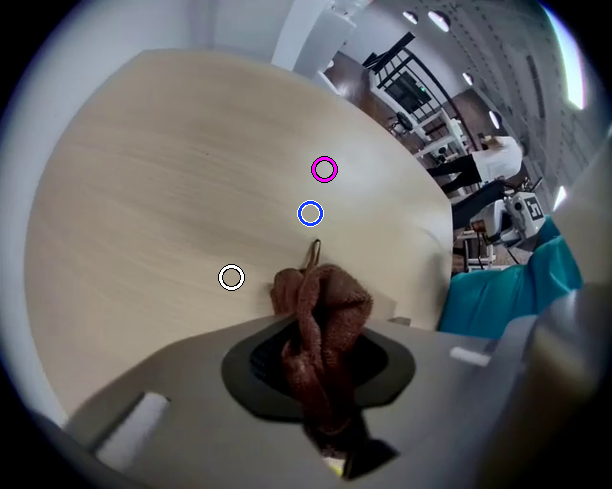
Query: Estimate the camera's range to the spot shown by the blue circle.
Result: 17.4 centimeters.
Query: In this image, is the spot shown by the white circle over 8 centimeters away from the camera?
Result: Yep.
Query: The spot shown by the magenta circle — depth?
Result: 18.9 centimeters.
